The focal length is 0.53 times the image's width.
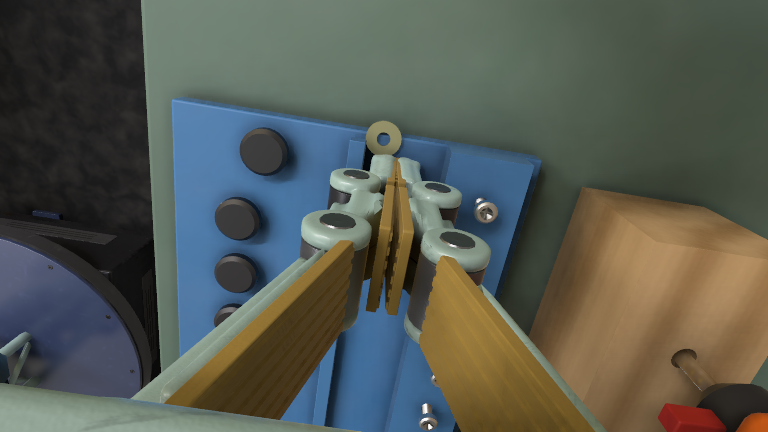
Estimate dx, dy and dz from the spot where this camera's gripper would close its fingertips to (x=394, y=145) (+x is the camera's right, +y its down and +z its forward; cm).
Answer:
(0.2, -2.8, 1.0)

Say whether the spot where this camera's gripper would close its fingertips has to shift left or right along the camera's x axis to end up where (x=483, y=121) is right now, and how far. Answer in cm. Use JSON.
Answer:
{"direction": "right", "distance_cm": 4.9}

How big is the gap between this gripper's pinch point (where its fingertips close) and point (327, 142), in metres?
0.045

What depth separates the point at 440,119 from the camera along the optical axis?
8.56 inches

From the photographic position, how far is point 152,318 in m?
0.900

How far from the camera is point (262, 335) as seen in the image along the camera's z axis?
0.247 feet

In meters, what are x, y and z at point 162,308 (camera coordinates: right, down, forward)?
(-0.143, 0.060, 0.267)

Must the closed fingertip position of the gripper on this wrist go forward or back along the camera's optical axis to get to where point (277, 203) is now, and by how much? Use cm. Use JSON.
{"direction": "forward", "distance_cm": 2.5}

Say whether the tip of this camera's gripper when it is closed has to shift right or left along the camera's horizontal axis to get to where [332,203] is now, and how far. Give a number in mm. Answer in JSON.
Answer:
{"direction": "left", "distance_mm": 24}

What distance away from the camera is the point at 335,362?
26.5 cm

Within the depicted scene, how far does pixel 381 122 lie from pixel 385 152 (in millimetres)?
15

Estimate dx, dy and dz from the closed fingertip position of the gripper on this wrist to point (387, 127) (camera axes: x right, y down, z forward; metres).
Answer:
(-0.002, -0.036, 0.006)

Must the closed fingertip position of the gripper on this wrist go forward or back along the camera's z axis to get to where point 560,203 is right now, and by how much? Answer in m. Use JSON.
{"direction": "forward", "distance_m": 0.033}

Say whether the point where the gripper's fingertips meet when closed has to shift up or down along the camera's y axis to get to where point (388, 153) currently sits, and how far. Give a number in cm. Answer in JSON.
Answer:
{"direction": "up", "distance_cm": 2.4}

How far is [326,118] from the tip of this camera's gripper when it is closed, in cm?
5.8

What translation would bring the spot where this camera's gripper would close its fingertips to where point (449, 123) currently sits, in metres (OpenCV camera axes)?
(0.031, -0.041, 0.018)

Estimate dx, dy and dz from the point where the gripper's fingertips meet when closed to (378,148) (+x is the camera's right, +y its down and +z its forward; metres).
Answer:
(-0.006, -0.026, 0.010)

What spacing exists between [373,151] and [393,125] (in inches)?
0.65

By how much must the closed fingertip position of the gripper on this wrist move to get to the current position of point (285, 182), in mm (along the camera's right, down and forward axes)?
(-56, -10, 20)

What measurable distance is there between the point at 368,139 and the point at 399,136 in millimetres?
16
